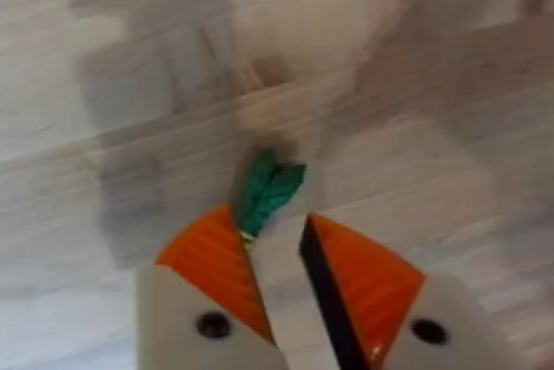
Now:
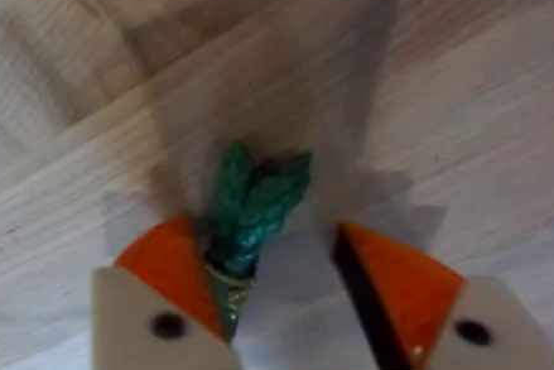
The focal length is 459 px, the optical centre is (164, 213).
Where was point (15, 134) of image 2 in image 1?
[135, 112]
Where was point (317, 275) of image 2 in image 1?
[289, 252]
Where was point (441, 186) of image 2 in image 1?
[368, 203]
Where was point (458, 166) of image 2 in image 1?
[379, 192]
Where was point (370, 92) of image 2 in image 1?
[341, 137]
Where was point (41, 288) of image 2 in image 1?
[106, 228]
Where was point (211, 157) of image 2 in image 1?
[248, 156]
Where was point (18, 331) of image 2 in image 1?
[74, 262]
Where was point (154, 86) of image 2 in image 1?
[228, 104]
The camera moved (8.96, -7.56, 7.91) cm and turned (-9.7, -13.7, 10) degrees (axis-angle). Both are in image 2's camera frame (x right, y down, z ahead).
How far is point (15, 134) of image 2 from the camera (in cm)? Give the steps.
Match in image 1: (135, 112)
Lens distortion: small
Corrected for the turn = (135, 112) rotated by (9.7, 13.7, -10) degrees = (221, 22)
Disparity in x = 221 - 15 = 206 px
Pixels from centre = 221 - 164 = 57 px
Depth = (focal length · move right - pixels from centre · move ahead) / disparity = (459 · 8.96 - 57 · 7.91) / 206 = (4112.64 - 450.87) / 206 = 3661.77 / 206 = 17.8 cm
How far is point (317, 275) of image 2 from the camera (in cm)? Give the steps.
Match in image 1: (289, 252)
Lens distortion: small
Corrected for the turn = (289, 252) rotated by (9.7, 13.7, -10) degrees = (417, 139)
Disparity in y = 139 - 275 = -136 px
Pixels from centre = 139 - 213 = -74 px
Depth = (focal length · move down - pixels from centre · move ahead) / disparity = (459 · (-7.56) - (-74) · 7.91) / (-136) = (-3470.04 - (-585.34)) / (-136) = -2884.7 / (-136) = 21.2 cm
